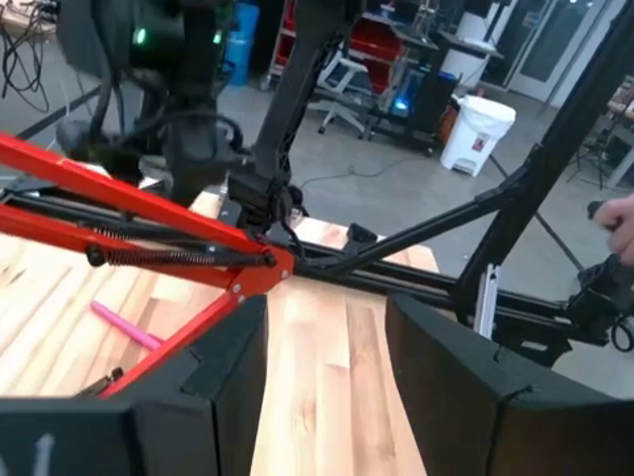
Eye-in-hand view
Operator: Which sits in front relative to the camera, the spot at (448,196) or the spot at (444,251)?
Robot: the spot at (444,251)
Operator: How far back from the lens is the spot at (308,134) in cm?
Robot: 365 centimeters
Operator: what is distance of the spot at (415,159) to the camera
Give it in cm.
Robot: 391 centimeters
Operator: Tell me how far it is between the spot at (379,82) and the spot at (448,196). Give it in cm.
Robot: 124 centimeters
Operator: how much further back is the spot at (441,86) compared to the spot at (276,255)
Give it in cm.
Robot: 344 centimeters
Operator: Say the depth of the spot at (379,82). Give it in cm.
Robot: 386 centimeters
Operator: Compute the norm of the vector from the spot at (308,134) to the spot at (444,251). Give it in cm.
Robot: 168 centimeters
